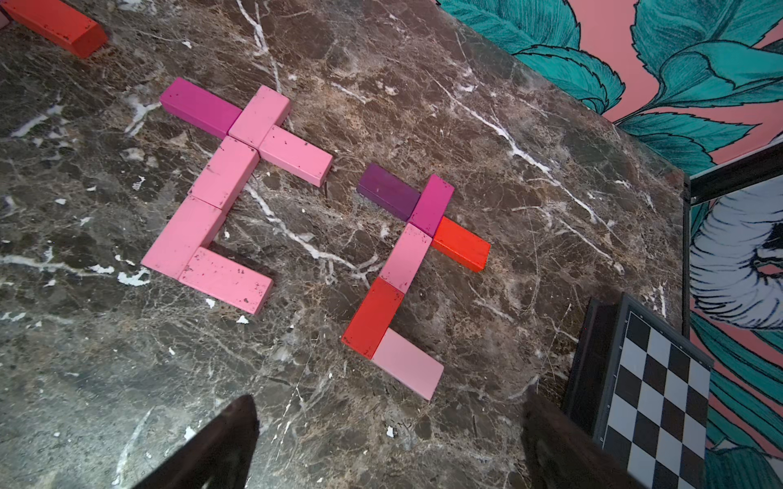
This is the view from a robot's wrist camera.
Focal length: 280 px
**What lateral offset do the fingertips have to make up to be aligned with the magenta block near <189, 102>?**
Something like 0.179 m to the left.

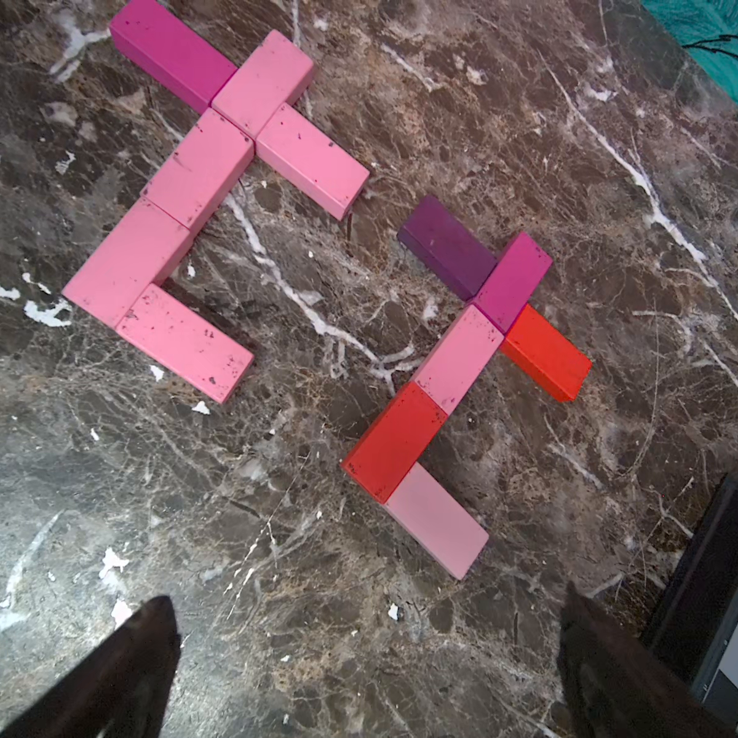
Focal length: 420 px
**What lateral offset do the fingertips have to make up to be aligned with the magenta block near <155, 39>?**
Something like 0.115 m to the left.

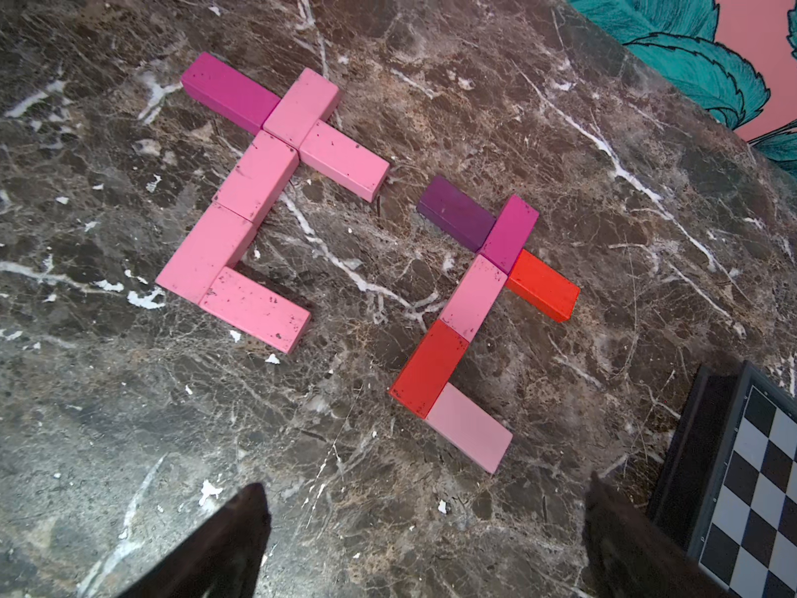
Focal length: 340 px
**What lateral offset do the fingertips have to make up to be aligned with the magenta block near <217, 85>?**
Something like 0.149 m to the left.

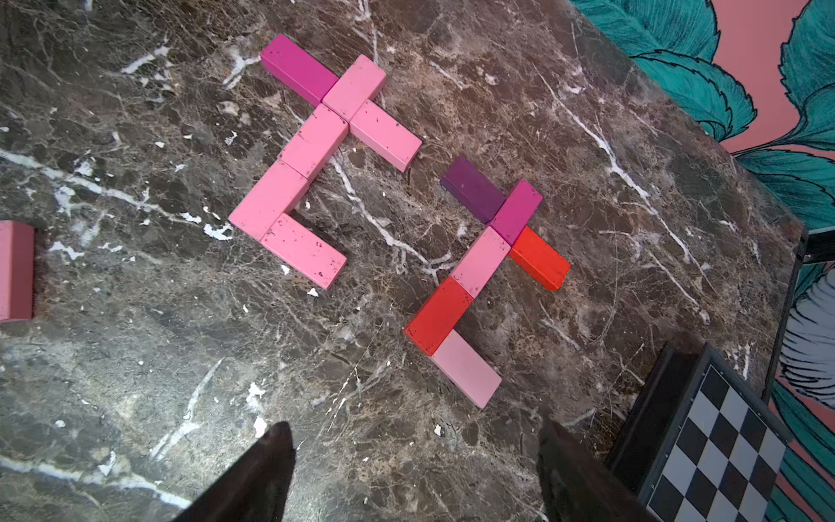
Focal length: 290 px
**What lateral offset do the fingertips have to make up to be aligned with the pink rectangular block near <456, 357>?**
Something like 0.034 m to the right.

